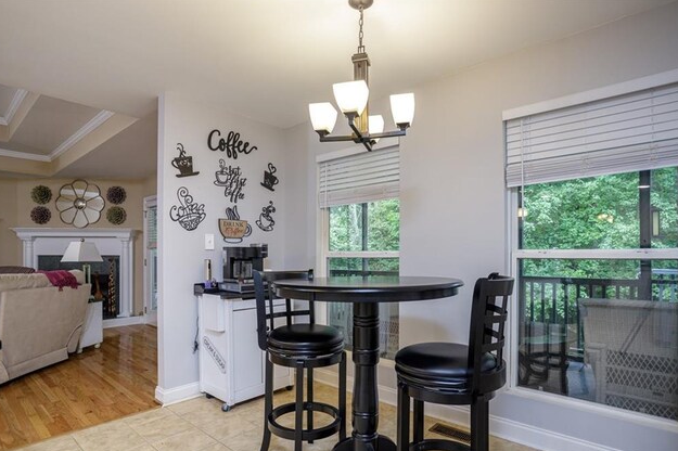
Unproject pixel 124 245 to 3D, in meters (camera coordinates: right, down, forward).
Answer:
(-3.40, 0.32, 6.20)

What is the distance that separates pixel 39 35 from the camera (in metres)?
2.22

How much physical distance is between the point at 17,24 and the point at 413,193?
8.40 feet

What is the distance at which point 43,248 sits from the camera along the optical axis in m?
5.84

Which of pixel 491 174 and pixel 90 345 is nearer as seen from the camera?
pixel 491 174

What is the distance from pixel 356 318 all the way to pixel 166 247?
1.80 metres

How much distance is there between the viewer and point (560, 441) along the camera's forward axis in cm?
220

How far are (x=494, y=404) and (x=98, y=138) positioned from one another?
4.75 meters

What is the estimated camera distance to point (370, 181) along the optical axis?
327cm

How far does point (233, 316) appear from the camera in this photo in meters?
2.90

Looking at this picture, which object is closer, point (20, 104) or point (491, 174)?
point (491, 174)

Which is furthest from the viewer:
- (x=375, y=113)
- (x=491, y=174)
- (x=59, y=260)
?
(x=59, y=260)

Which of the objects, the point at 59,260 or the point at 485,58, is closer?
the point at 485,58

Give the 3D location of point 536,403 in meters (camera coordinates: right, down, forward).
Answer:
(1.16, 1.05, 2.31)

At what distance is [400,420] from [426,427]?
104 centimetres

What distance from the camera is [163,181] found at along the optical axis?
3.00 metres

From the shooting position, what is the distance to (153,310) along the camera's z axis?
19.9 ft

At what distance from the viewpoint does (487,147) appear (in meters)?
2.54

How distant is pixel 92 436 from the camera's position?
7.94 ft

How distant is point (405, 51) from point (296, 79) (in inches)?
32.3

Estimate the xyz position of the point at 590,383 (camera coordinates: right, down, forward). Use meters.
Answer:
(1.42, 0.89, 2.21)

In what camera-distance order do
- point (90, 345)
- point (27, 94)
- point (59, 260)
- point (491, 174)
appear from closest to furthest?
point (491, 174) → point (27, 94) → point (90, 345) → point (59, 260)

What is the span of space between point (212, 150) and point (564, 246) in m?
2.71
